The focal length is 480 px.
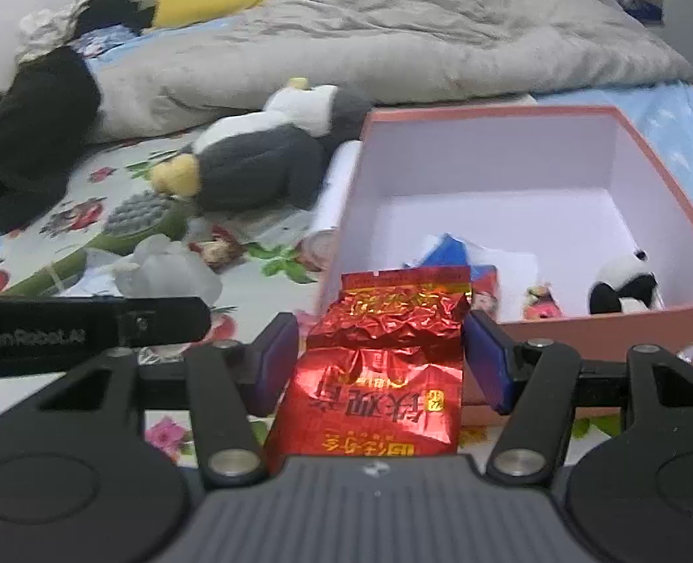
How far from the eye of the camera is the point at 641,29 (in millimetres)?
897

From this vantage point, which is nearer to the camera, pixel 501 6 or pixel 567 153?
pixel 567 153

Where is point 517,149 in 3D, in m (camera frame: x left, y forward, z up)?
(-0.209, 0.553, 0.158)

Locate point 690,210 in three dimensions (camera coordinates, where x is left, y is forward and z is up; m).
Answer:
(-0.293, 0.339, 0.050)

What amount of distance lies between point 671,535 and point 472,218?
54.7cm

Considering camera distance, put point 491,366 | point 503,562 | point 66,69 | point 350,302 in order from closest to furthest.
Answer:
point 503,562 < point 491,366 < point 350,302 < point 66,69

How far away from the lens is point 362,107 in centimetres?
64.3

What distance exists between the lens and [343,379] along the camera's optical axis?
0.433ft

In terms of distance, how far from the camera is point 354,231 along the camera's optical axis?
0.457m

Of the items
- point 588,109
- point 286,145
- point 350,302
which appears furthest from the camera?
point 286,145

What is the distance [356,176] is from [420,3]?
2.436 ft

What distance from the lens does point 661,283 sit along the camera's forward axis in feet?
1.351

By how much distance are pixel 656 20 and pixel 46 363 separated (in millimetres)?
2134

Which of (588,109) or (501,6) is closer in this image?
(588,109)

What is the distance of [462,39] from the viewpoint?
879 mm

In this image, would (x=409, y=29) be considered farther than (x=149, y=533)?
Yes

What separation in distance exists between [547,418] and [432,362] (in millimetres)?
66

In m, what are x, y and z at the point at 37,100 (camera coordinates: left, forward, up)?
(0.553, 0.690, 0.291)

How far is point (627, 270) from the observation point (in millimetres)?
380

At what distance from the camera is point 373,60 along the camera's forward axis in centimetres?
76.9

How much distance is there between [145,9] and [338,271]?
1974mm

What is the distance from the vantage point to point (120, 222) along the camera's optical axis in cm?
58.3

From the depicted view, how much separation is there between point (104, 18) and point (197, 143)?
161.5 cm
